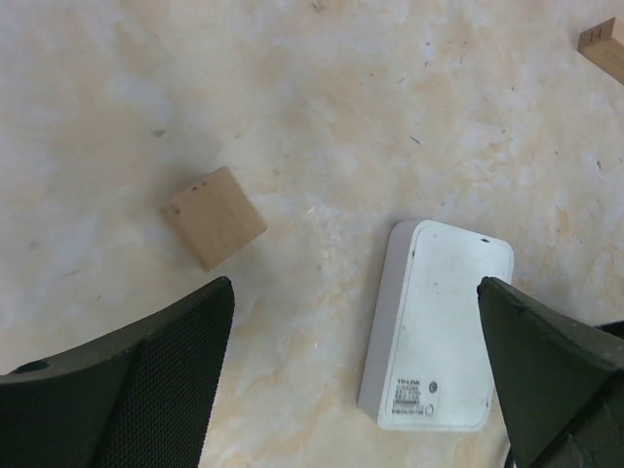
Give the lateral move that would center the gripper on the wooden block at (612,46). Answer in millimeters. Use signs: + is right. +170
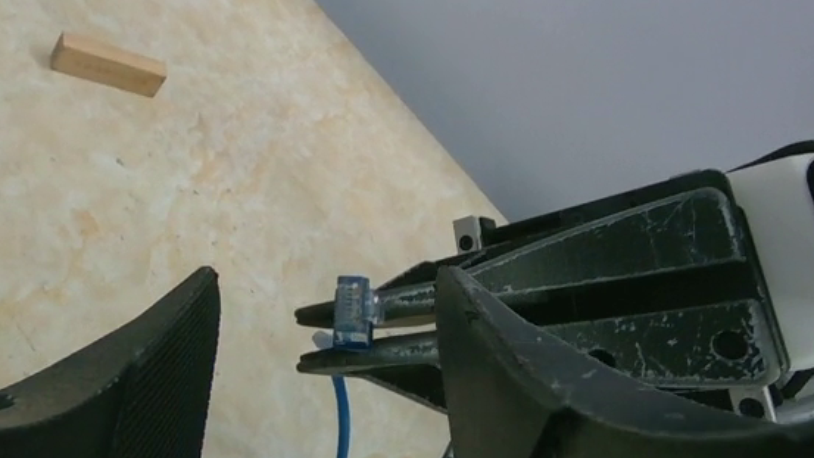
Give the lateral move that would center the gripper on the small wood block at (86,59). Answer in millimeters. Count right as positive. -165
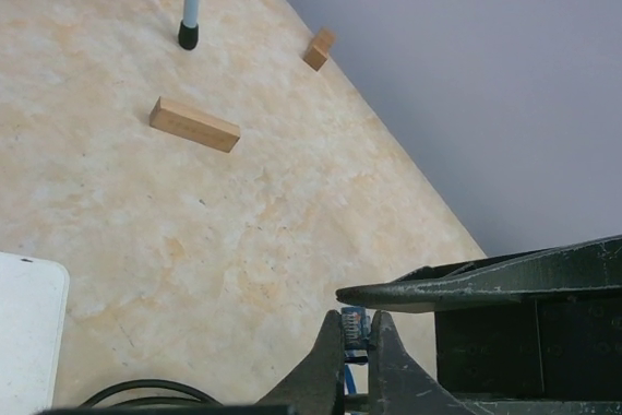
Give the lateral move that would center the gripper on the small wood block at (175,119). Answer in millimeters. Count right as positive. -161
